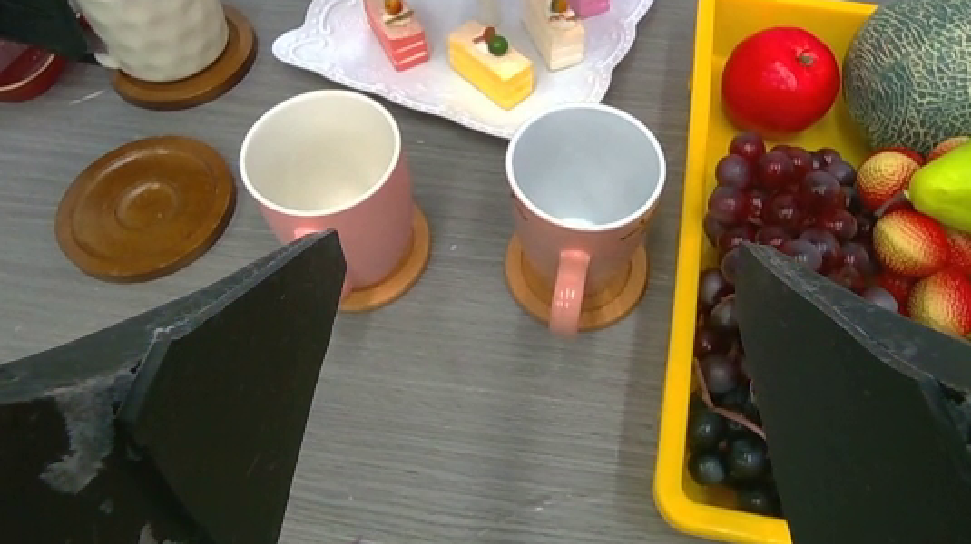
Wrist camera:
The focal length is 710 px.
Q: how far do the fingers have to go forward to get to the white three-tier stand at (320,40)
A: ~344 mm
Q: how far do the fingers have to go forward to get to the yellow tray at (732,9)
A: ~346 mm
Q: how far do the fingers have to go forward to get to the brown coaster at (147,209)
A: ~193 mm
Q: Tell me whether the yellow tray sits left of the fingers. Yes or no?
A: no
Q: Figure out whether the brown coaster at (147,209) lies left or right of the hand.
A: left
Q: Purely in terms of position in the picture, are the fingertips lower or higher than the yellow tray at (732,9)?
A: lower
